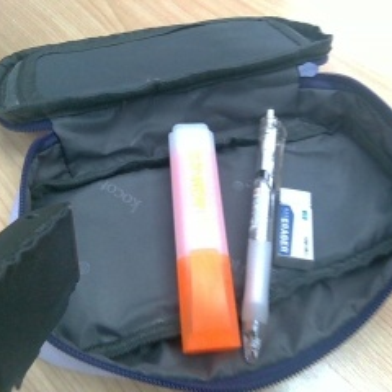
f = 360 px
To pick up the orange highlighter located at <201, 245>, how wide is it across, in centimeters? 2.5 cm.
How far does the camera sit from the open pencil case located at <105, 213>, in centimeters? 18.9 cm.
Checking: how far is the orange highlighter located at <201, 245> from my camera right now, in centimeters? 16.3 cm.
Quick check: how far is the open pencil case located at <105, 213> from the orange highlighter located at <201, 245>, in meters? 0.059 m.
